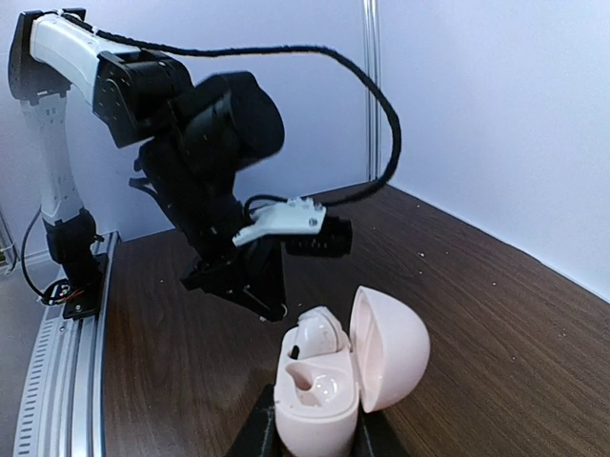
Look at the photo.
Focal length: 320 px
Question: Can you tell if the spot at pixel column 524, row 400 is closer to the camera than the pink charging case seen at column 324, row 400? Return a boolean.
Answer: False

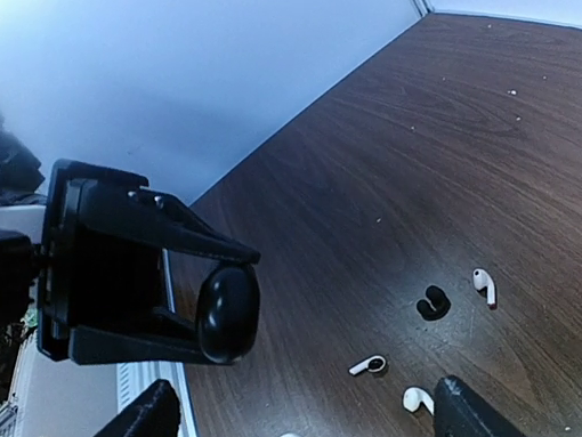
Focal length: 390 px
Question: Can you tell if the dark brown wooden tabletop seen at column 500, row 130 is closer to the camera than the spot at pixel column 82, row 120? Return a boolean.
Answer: True

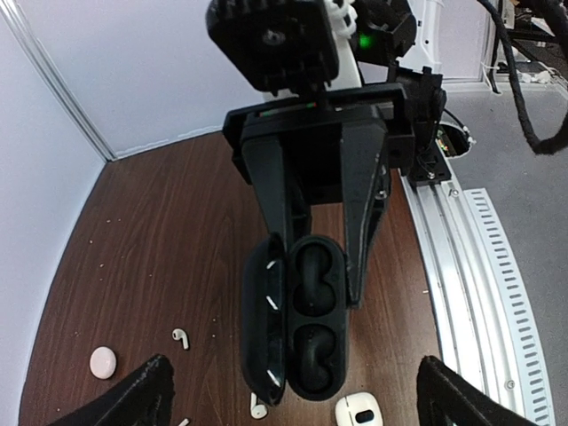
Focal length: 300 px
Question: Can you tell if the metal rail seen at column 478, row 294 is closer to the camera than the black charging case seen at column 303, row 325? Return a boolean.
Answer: False

